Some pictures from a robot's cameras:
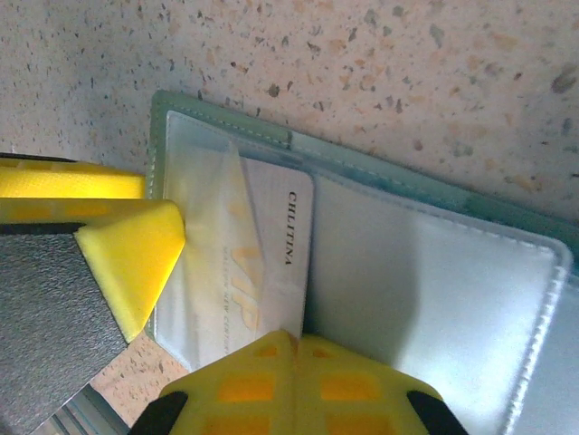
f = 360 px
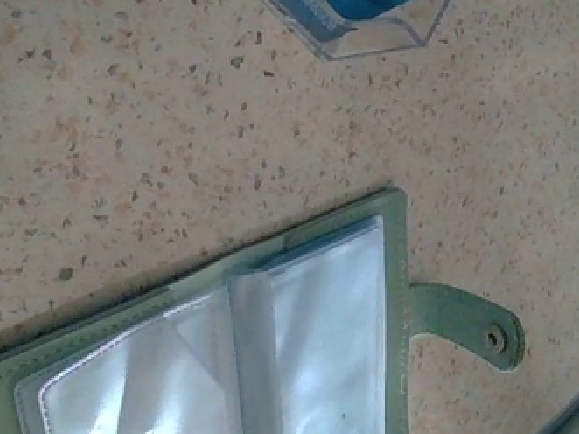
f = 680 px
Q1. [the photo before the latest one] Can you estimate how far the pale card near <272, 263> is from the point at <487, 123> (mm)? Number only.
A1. 58

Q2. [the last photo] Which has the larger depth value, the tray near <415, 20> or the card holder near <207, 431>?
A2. tray

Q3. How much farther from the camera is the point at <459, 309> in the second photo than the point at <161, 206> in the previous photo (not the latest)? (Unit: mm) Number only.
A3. 144

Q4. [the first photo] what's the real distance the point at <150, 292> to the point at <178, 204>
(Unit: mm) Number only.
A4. 32

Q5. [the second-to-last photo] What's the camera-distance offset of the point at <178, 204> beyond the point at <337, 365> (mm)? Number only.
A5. 46

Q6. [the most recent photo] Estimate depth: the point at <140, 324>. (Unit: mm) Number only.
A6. 163

